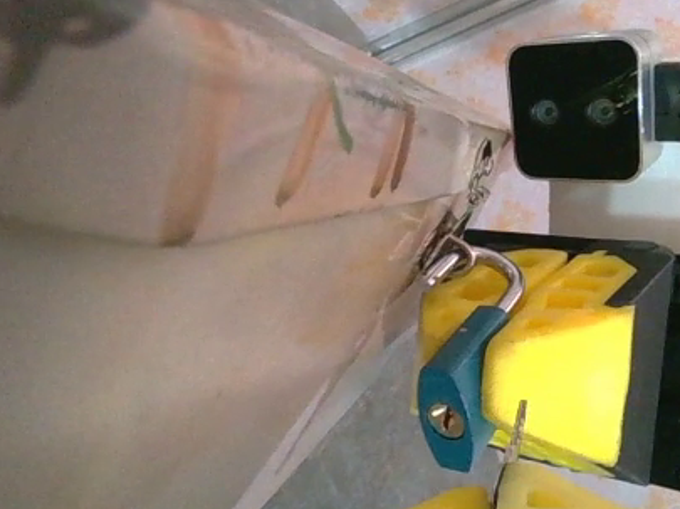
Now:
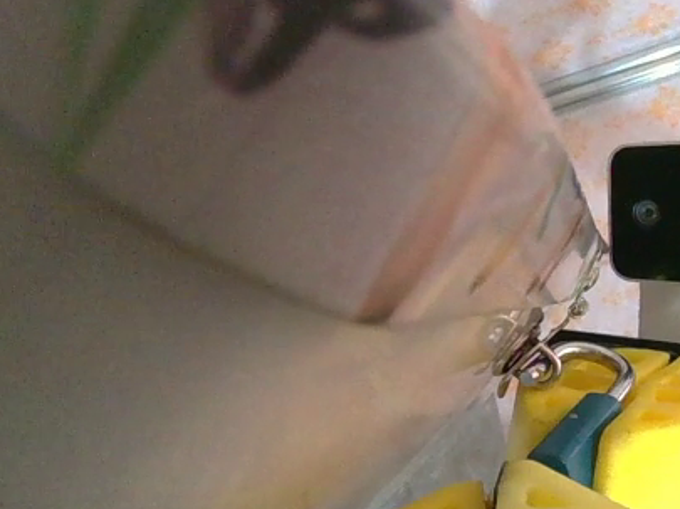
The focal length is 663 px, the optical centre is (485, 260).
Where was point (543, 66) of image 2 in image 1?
out of view
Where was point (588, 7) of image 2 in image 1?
out of view
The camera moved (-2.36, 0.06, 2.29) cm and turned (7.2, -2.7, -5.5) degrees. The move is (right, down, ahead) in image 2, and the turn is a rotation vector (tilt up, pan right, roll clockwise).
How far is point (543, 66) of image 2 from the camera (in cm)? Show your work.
In image 1: out of view, so can't triangulate
Depth by eye ~ 81.0 cm
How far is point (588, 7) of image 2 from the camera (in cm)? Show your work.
In image 1: out of view, so can't triangulate
Depth by eye ~ 72.6 cm
